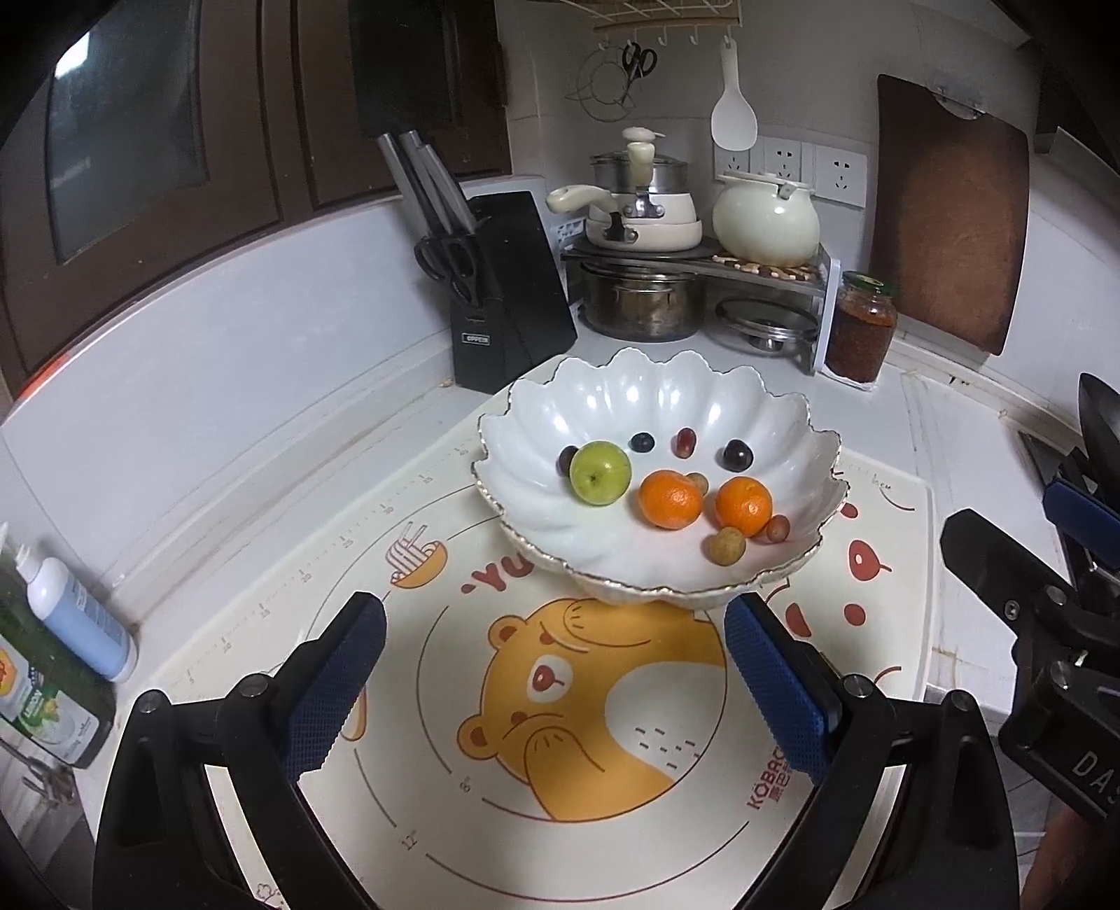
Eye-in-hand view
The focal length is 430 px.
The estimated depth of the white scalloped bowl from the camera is 30.1cm.
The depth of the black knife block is 48.3cm.
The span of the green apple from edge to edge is 4.8cm.
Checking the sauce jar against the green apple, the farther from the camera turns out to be the sauce jar.
